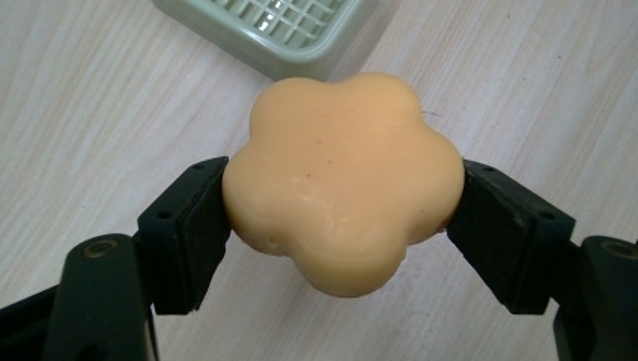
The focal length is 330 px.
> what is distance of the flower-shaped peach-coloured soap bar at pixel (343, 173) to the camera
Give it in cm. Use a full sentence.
Seen from the camera, the flower-shaped peach-coloured soap bar at pixel (343, 173) lies at a depth of 7.9 centimetres.
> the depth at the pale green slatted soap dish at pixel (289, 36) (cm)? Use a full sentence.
The pale green slatted soap dish at pixel (289, 36) lies at roughly 16.8 centimetres from the camera.
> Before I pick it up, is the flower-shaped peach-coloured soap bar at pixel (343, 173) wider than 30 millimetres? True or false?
true
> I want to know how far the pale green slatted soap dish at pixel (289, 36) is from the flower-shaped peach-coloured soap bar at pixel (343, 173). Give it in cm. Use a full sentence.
The direct distance between the pale green slatted soap dish at pixel (289, 36) and the flower-shaped peach-coloured soap bar at pixel (343, 173) works out to 11.7 centimetres.
